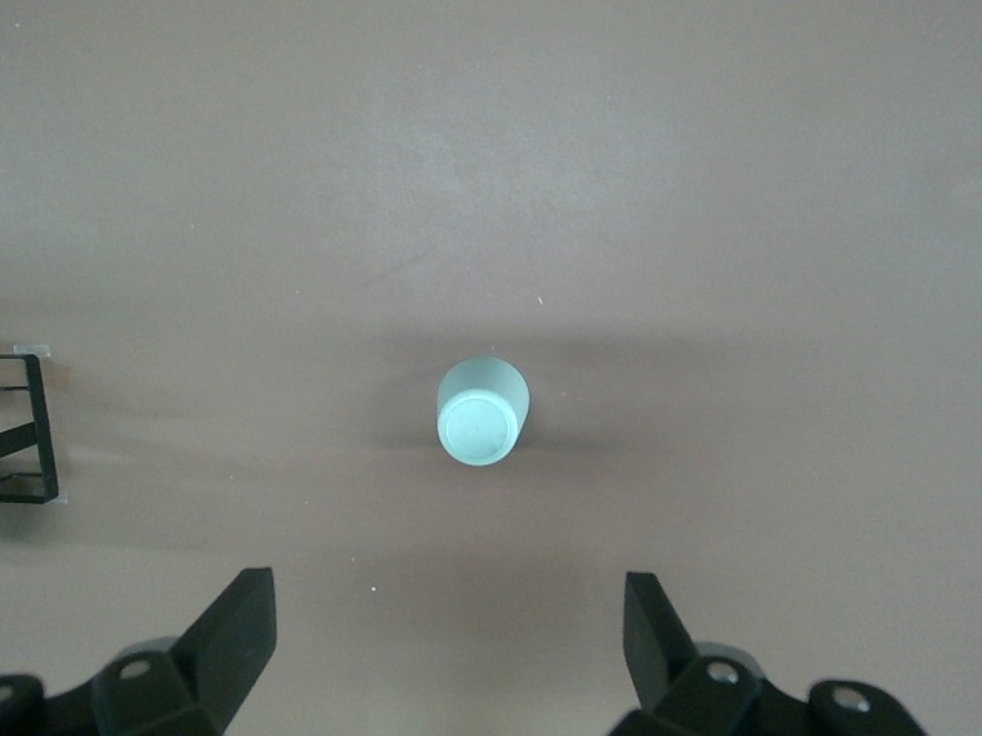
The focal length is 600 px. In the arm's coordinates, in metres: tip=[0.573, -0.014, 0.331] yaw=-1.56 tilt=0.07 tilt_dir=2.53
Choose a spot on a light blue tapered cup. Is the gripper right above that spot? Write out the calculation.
Light blue tapered cup: pixel (482, 397)
Where the gripper would land: (489, 395)
Error right in the image ≈ -0.005 m
Error up in the image ≈ -0.001 m
Image right, in the arm's axes = (cos(yaw), sin(yaw)) = (cos(-1.56), sin(-1.56)) = (0.011, -1.000)
Image up, in the arm's axes = (-sin(yaw), cos(yaw)) = (1.000, 0.011)
Move = error right · image right + error up · image up = -0.005 · (0.011, -1.000) + (-0.001) · (1.000, 0.011) = (-0.001, 0.005) m
Goal = tip + move = (0.573, -0.014) + (-0.001, 0.005) = (0.572, -0.009) m
Length of the move = √((-0.001)² + 0.005²) = 0.005 m
Lined up (within 0.02 m)? 0.005 < 0.02, so yes
